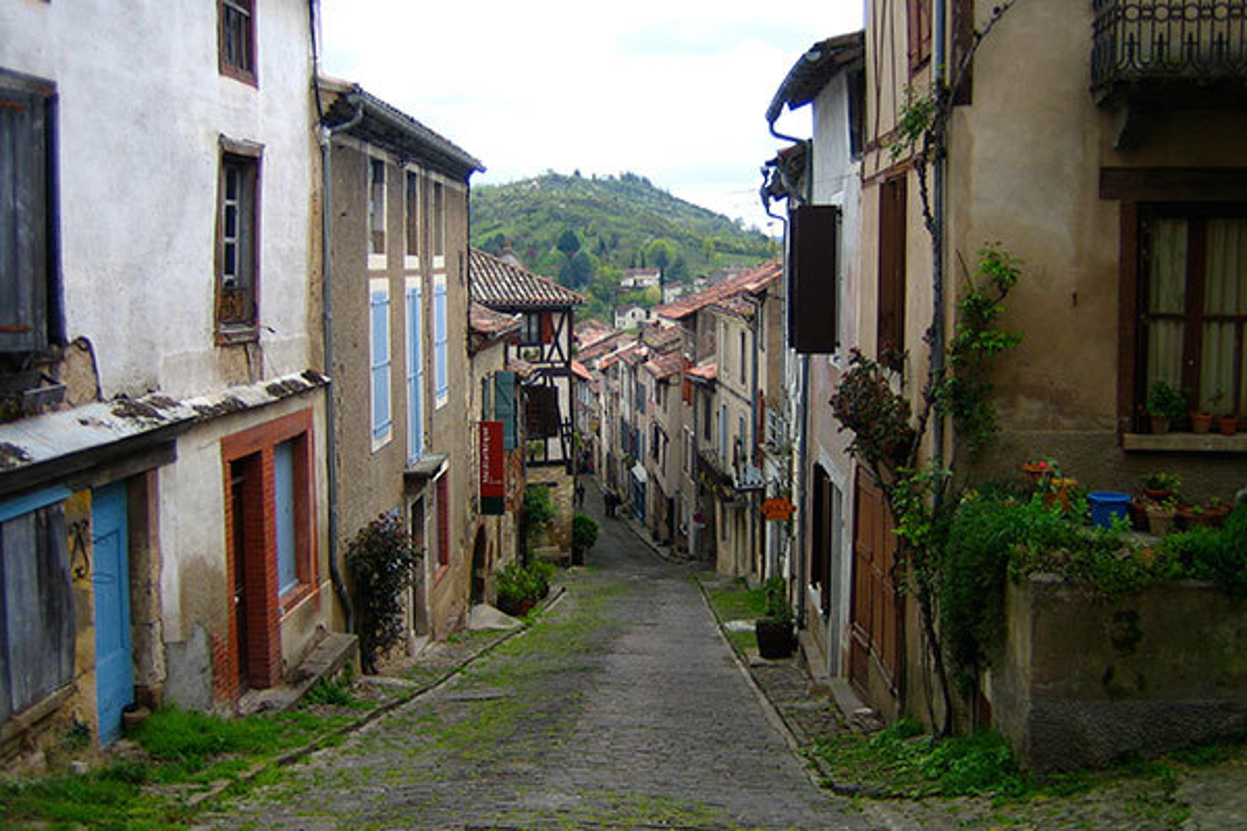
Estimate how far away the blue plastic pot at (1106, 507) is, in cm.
893.0
